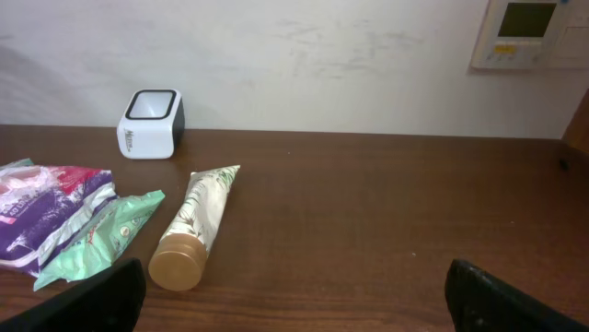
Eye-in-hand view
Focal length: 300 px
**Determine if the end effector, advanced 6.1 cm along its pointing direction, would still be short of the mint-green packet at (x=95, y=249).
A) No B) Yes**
B

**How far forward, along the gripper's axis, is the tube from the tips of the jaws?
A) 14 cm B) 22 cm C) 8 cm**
A

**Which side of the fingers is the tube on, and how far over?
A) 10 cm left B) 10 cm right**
A

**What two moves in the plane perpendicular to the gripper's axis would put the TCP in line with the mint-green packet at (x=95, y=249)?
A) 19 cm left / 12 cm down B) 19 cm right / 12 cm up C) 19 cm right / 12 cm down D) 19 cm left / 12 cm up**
A

